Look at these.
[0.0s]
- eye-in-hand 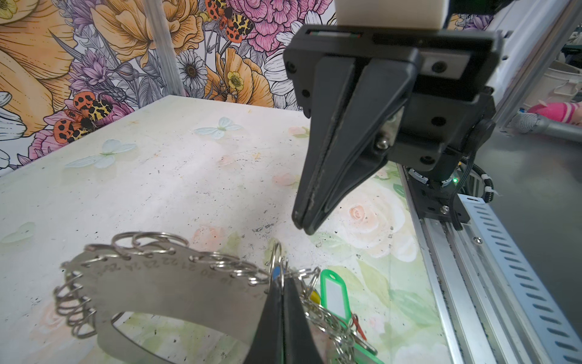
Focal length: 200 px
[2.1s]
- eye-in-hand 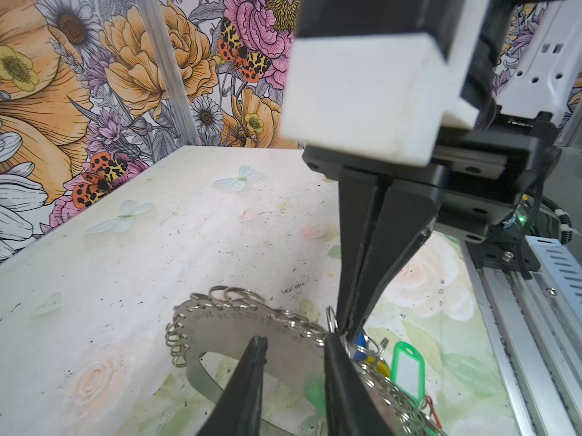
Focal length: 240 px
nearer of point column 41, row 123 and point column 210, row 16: Point column 41, row 123.
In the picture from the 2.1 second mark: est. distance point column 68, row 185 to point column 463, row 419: 73.8 centimeters.
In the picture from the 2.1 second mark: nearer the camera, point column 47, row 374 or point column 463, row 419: Point column 463, row 419.
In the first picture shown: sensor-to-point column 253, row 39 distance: 61.7 centimeters.
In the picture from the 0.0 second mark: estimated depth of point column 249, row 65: 66.4 centimeters.
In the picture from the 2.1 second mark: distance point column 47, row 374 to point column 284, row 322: 31.9 centimeters.
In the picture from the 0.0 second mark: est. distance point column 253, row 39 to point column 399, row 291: 67.5 centimeters.
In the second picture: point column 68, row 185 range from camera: 53.4 centimeters.
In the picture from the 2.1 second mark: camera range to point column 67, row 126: 51.7 centimeters.
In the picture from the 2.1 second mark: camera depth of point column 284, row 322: 11.9 centimeters.
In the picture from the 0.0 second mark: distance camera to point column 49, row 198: 33.3 centimeters.
